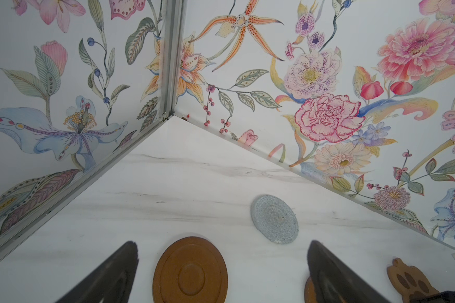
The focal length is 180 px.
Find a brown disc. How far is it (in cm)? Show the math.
Location: (191, 279)
Edges: (154, 274), (227, 274)
Size in the image = 227 − 154 = 73 px
Real size ≈ 10.7 cm
Depth = focal length × real size ÷ size in the image = 180 × 10.7 ÷ 73 = 26.4 cm
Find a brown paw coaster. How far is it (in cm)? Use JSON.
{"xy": [410, 282], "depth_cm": 36.4}
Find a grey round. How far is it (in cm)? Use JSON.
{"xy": [273, 216], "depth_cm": 38.1}
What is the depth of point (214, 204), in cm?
36.5
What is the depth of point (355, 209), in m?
0.482
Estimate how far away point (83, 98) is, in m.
0.314
